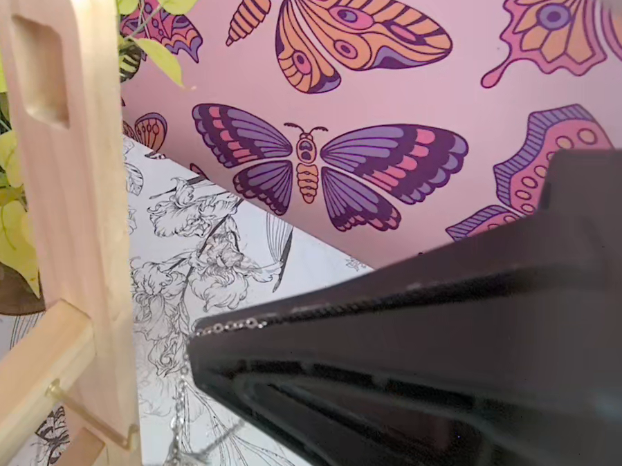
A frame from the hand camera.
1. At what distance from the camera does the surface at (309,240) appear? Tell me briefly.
The surface at (309,240) lies at roughly 59.8cm from the camera.
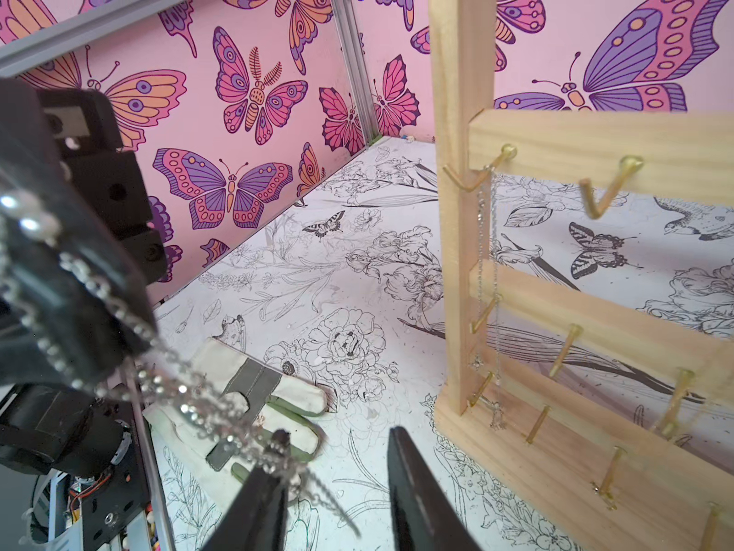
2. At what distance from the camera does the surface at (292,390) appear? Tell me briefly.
The surface at (292,390) lies at roughly 37.2cm from the camera.
